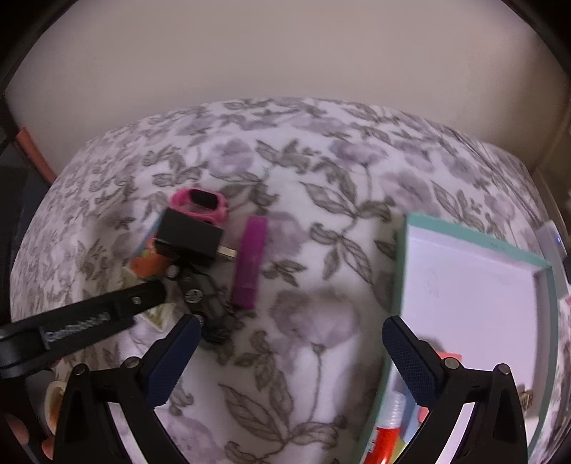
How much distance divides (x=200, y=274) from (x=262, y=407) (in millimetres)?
107

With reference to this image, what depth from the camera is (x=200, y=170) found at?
0.239m

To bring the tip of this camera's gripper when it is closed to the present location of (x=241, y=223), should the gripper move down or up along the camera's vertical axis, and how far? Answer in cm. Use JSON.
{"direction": "up", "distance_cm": 6.2}

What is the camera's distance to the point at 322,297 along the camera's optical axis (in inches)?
6.38

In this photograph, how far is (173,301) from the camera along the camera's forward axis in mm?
168

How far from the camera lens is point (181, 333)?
0.083m

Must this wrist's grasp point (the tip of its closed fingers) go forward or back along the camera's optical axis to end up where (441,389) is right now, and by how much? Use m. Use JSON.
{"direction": "back", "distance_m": 0.078}

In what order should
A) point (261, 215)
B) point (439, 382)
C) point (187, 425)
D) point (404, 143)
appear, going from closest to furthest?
point (439, 382) < point (187, 425) < point (261, 215) < point (404, 143)

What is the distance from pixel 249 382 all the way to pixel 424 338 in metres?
0.134

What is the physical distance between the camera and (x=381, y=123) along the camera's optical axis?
0.264 metres

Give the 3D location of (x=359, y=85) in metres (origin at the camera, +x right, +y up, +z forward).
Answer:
(0.118, 0.278, 0.278)

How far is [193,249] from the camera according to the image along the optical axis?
146mm

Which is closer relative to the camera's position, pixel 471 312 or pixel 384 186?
pixel 471 312

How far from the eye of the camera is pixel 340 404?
4.87 inches

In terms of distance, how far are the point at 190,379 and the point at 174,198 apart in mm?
165

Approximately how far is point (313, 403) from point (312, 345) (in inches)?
1.73

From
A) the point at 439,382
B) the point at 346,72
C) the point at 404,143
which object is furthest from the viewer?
the point at 346,72

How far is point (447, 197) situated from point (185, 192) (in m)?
0.282

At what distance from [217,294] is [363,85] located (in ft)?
1.236

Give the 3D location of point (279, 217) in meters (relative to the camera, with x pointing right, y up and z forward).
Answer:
(-0.009, 0.031, 0.198)

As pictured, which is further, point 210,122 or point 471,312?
point 210,122

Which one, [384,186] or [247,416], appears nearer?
[247,416]

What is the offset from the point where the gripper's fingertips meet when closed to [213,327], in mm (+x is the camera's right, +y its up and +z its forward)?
(-49, -11, -1)

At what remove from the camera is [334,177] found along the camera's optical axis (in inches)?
8.44

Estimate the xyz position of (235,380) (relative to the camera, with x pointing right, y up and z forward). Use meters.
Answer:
(-0.039, -0.094, 0.137)

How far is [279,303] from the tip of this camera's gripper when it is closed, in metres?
0.035

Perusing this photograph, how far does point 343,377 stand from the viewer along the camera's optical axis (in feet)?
0.437
